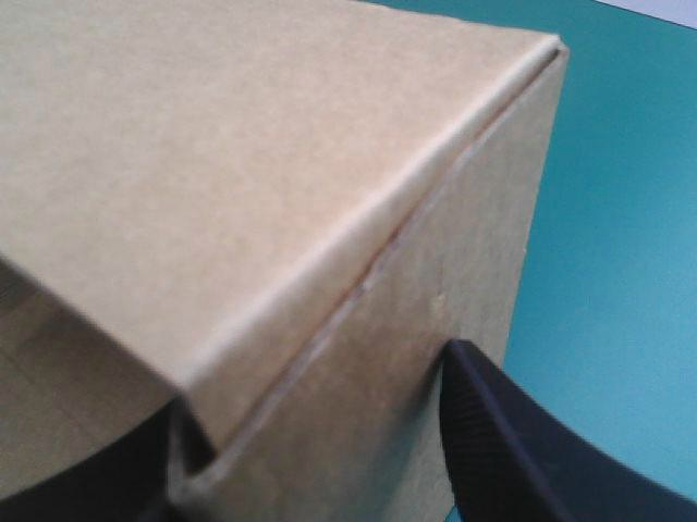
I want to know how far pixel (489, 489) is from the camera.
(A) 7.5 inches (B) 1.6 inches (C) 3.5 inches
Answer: C
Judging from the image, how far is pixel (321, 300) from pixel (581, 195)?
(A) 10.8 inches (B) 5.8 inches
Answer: A
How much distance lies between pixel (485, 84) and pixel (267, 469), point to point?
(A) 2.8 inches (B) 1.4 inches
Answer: A
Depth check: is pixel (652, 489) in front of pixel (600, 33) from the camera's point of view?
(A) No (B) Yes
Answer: B
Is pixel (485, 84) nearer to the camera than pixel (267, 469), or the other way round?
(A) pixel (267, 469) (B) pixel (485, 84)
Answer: A
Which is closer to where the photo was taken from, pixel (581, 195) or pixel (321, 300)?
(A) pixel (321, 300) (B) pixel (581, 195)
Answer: A
